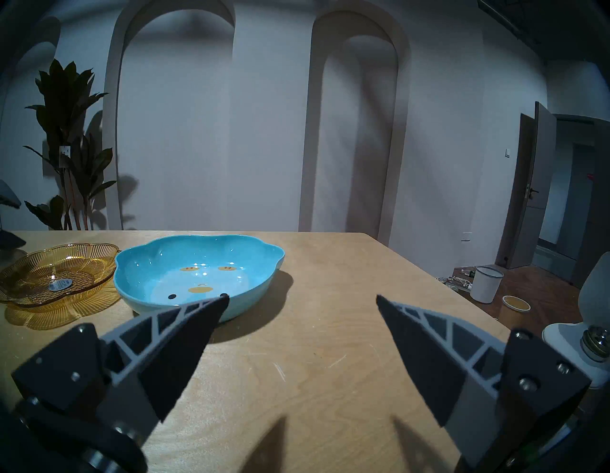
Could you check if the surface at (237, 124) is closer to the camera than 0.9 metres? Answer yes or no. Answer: no
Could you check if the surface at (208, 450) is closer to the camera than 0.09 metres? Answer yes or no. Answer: no
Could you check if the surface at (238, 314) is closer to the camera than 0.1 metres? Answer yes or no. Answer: no
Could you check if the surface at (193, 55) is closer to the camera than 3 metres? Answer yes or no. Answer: yes
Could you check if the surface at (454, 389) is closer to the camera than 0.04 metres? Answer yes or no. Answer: no
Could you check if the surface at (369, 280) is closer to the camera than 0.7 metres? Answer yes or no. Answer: yes
